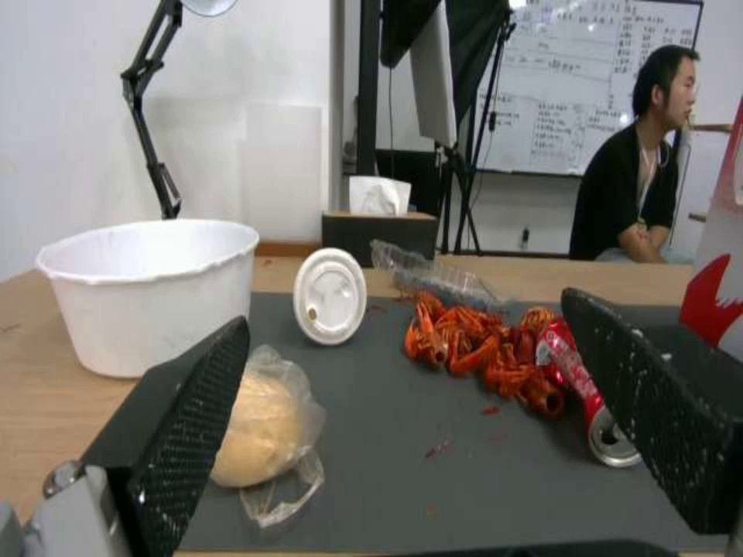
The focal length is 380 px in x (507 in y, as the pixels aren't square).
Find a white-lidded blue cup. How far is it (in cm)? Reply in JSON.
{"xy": [330, 294], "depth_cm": 45.4}
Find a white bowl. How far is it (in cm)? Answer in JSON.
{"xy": [148, 289], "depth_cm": 35.6}
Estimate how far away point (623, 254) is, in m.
1.717
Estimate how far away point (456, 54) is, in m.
1.283
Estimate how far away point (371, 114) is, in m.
0.933
